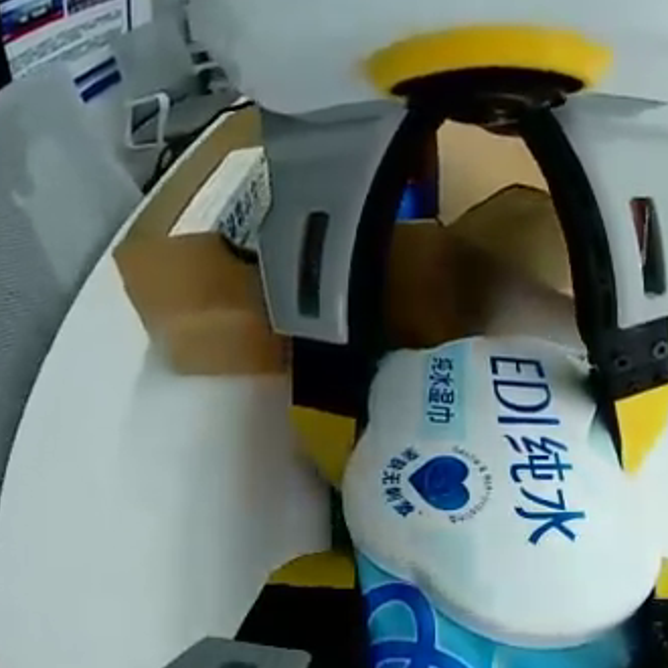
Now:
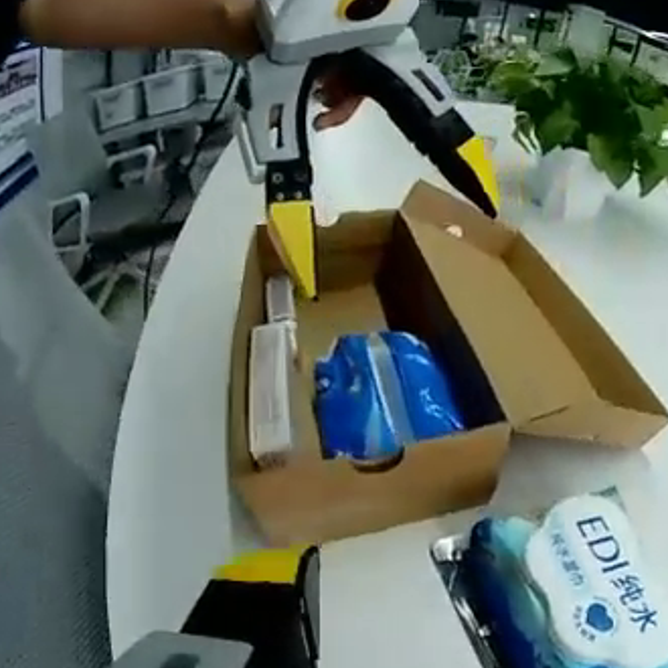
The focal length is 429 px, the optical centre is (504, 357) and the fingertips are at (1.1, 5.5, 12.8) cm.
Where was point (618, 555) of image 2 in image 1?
[542, 408]
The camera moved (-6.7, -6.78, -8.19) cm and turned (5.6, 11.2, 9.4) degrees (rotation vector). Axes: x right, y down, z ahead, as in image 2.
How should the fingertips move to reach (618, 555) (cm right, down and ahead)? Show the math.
Match in image 1: (542, 408)
Lens distortion: too large to triangulate
Depth by eye ≈ 21.0 cm
Right of the camera ≈ 6.2 cm
Down from the camera ≈ 10.8 cm
Offset = (right, down, depth) − fingertips = (6.2, 10.8, 21.0) − (1.1, 5.5, 12.8) = (5.1, 5.3, 8.2) cm
Between the fingers? no
